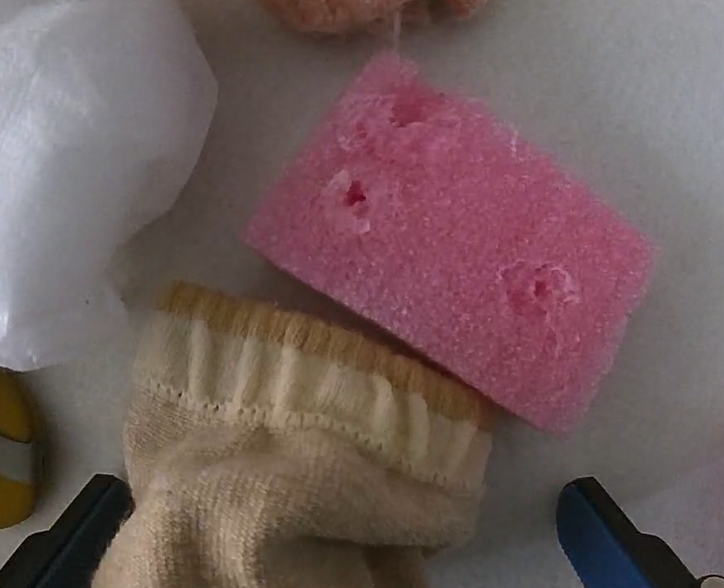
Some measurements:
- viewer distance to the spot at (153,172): 3 inches
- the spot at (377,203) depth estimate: 4 inches
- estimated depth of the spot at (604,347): 4 inches
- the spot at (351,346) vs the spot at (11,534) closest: The spot at (351,346)
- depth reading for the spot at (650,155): 5 inches
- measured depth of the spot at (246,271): 4 inches
